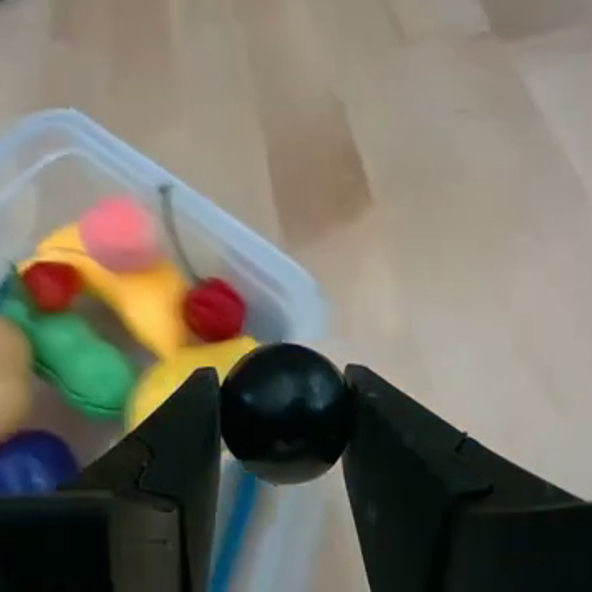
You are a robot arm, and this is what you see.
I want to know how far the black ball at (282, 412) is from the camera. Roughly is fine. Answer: About 87 mm
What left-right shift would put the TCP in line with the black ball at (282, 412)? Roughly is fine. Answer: Left 2 mm
